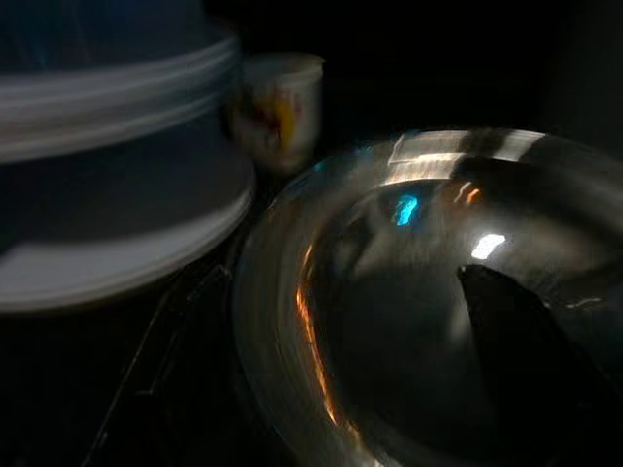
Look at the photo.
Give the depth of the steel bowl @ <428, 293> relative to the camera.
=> around 14.0 centimetres
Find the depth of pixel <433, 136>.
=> around 17.0 centimetres
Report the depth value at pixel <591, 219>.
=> around 15.3 centimetres
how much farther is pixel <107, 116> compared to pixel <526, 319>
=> around 9.8 centimetres
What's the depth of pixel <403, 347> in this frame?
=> around 12.6 centimetres
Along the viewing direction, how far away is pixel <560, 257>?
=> around 15.2 centimetres
